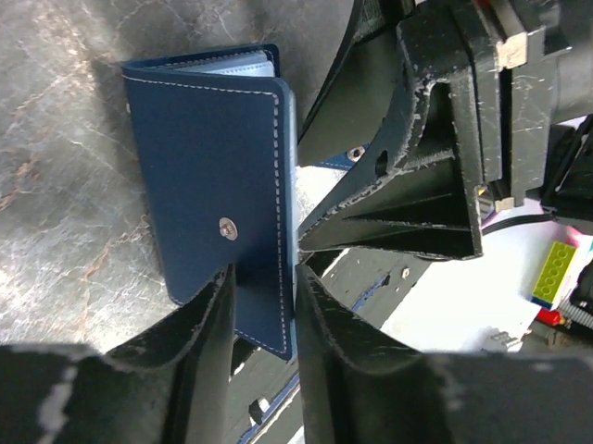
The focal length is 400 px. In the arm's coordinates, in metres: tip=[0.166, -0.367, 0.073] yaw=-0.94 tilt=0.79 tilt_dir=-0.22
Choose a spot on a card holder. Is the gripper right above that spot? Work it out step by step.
Card holder: at (212, 106)
Where the gripper would land: (264, 273)
Offset right in the picture ≈ -0.012 m
Offset up in the picture ≈ 0.060 m
Picture right, in the arm's axes = (cos(yaw), sin(yaw)) = (cos(-0.94), sin(-0.94)) = (0.590, -0.808)
Picture up, in the arm's axes = (-sin(yaw), cos(yaw)) = (0.808, 0.590)
Move = offset right · picture right + offset up · picture up = -0.012 · (0.590, -0.808) + 0.060 · (0.808, 0.590) = (0.041, 0.045) m
Goal = tip + move = (0.166, -0.367) + (0.041, 0.045) = (0.207, -0.322) m
Length of the move = √(0.041² + 0.045²) = 0.061 m
Lined up (within 0.02 m)? 0.061 ≥ 0.02, so no
